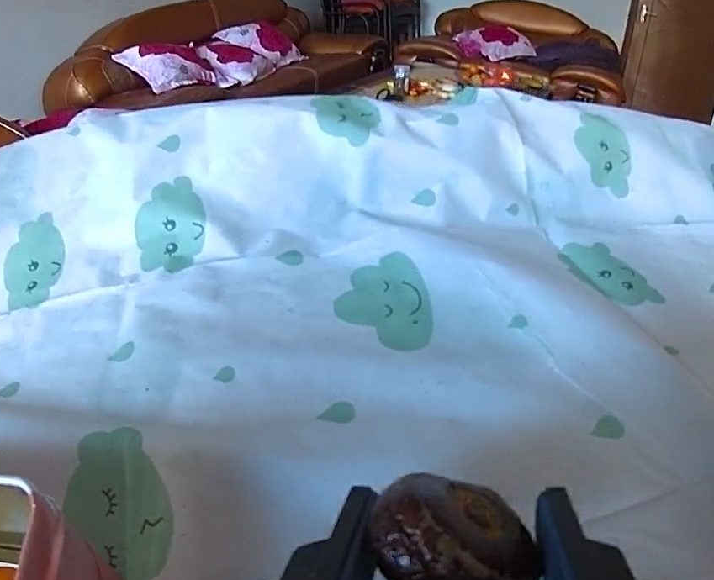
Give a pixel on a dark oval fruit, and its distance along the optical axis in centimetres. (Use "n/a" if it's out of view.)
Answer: (457, 559), 8.3 centimetres
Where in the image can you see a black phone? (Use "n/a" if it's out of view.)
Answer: n/a
